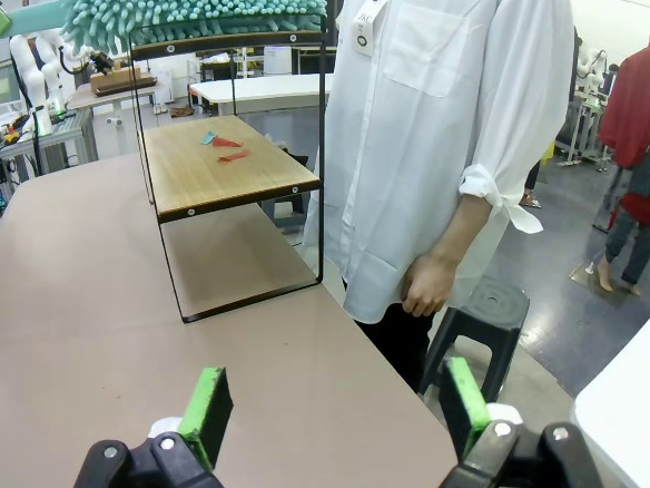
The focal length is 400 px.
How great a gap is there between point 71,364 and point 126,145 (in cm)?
246.8

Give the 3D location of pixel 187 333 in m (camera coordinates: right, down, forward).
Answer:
(-0.176, 0.114, 0.484)

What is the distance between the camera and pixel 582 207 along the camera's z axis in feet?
9.226

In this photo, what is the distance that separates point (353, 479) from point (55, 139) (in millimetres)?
2335

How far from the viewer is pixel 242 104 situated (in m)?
1.785

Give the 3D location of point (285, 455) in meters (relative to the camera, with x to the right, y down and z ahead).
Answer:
(-0.038, 0.203, 0.348)

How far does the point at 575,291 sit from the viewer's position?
188.3 cm

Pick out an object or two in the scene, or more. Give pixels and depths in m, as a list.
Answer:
- white shirt [441,124]: 0.571 m

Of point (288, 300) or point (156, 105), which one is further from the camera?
point (156, 105)

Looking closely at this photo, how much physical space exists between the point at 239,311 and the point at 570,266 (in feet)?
7.280

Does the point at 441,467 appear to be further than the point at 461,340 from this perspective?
No

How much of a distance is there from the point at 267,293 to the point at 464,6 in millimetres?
506

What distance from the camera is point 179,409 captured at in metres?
0.386

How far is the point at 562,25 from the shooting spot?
439mm

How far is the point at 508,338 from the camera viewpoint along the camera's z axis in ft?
3.781

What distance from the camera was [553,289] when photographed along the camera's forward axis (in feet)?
6.232

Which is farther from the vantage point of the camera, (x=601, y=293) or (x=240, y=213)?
(x=601, y=293)

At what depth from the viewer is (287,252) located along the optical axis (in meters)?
0.655
